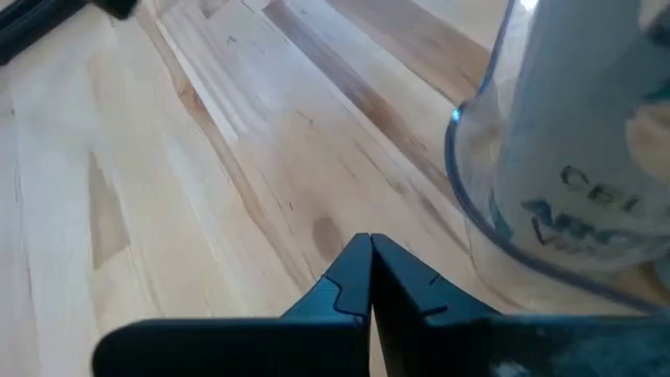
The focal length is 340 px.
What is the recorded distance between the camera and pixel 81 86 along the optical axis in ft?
1.12

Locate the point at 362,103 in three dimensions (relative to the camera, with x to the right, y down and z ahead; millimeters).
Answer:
(14, -58, 229)

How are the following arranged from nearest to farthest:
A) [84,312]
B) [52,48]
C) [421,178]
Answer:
[421,178] < [84,312] < [52,48]

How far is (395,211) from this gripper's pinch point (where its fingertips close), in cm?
8.4

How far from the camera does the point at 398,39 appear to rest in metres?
0.24

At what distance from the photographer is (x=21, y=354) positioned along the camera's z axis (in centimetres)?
22.3

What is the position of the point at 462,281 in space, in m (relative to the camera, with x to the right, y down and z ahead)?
(0.059, 0.045, 0.166)

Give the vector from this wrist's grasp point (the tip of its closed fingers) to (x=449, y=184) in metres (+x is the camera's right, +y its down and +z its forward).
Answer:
(0.049, -0.021, 0.079)

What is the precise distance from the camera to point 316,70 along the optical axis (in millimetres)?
254

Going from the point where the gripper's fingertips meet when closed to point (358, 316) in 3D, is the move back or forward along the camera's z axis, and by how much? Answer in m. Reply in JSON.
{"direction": "back", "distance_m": 0.053}

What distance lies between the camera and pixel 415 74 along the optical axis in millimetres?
227

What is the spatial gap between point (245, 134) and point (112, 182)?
0.392ft

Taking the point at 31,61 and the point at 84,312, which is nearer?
the point at 84,312

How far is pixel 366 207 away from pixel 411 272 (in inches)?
4.76

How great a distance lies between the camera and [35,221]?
275mm

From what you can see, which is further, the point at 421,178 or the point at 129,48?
the point at 129,48

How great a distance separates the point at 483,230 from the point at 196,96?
9.57 inches

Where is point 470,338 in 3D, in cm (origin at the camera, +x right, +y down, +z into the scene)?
(1.6, 1.8, 4.1)

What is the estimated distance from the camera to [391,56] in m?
0.24

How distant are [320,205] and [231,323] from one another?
171 millimetres

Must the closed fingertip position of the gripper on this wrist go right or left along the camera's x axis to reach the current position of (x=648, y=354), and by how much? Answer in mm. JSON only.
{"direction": "right", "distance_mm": 22}

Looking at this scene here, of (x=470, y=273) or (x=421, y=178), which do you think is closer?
(x=470, y=273)

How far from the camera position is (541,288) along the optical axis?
155 millimetres

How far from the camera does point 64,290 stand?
0.24 meters

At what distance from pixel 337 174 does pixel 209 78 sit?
0.520 ft

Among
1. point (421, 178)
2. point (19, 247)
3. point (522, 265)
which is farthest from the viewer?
point (19, 247)

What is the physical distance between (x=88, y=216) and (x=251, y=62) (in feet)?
0.58
